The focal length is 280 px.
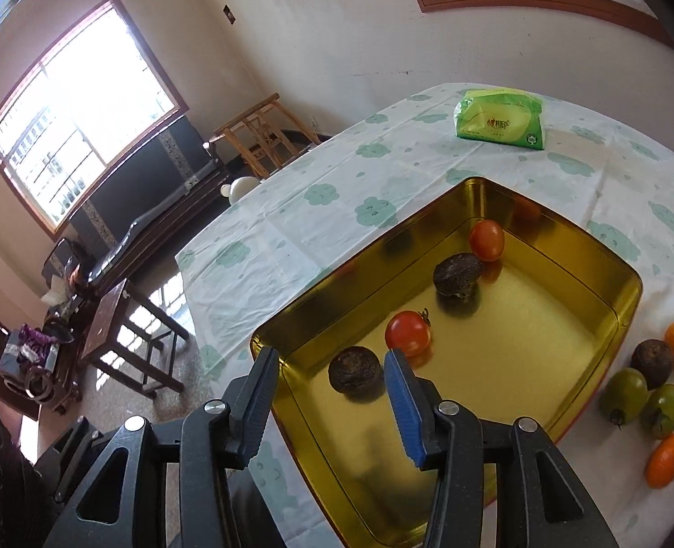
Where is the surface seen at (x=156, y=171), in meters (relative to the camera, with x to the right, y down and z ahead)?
(-1.578, -0.911, 1.961)

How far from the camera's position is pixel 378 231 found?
28.7cm

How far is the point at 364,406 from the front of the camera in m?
0.179

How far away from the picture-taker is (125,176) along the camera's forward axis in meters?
1.819

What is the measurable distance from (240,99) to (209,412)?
291.0 cm

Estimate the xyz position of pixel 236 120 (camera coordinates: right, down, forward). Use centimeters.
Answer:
(-49.0, -76.0, 116.0)

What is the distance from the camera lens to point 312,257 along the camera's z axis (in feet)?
0.984

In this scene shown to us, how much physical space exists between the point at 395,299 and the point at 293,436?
134 mm

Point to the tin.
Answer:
(628, 287)

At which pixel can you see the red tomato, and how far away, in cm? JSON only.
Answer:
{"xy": [408, 333], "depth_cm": 17.7}

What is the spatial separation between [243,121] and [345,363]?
138.0cm

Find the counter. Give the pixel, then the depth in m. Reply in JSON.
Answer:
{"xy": [283, 228], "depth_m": 0.360}

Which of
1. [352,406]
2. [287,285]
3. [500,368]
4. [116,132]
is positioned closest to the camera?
[500,368]

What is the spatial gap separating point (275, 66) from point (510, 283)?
2.249 meters

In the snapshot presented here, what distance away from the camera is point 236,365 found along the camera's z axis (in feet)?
0.799

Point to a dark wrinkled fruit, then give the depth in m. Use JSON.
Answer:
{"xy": [355, 373], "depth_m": 0.174}

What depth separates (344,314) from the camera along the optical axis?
23.4 centimetres

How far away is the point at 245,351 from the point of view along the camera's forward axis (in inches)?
9.88

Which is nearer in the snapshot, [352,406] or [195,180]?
[352,406]

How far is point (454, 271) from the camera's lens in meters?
0.186

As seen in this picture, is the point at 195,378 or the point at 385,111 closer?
the point at 385,111
